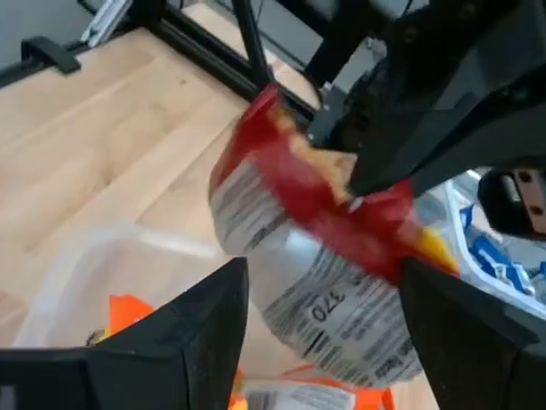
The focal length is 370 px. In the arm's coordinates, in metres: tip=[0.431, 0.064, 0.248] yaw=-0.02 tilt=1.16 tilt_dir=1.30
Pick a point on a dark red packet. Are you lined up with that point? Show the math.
Dark red packet: at (313, 246)
Where the gripper would land if it went straight down: (299, 294)
Offset right in the picture ≈ -0.002 m
Offset up in the picture ≈ 0.010 m
Picture right, in the arm's axes = (cos(yaw), sin(yaw)) = (cos(-0.02), sin(-0.02)) = (1.000, -0.020)
Picture up, in the arm's axes = (-sin(yaw), cos(yaw)) = (0.020, 1.000)
Move = offset right × picture right + offset up × picture up = -0.002 × (1.000, -0.020) + 0.010 × (0.020, 1.000) = (-0.002, 0.010) m
Goal = tip + move = (0.431, 0.064) + (-0.002, 0.010) = (0.429, 0.074) m
Length of the move = √((-0.002)² + 0.010²) = 0.010 m
Lined up (within 0.02 m)? 0.010 < 0.02, so yes
